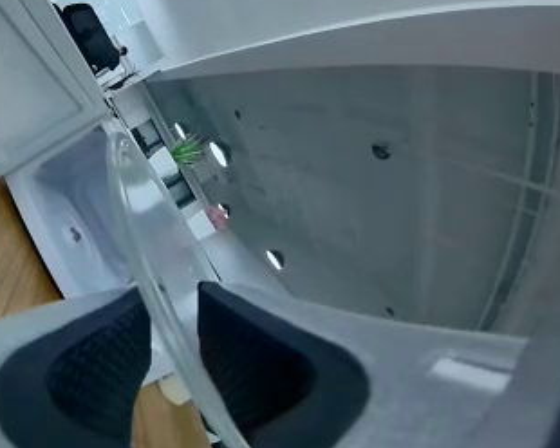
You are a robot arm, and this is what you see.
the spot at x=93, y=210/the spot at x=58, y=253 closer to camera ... The spot at x=58, y=253
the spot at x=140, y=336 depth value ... 10 centimeters
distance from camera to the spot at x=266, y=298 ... 10 centimeters
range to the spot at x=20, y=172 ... 31 centimeters
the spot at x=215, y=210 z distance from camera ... 54 centimeters
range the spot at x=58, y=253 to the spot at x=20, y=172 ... 16 centimeters
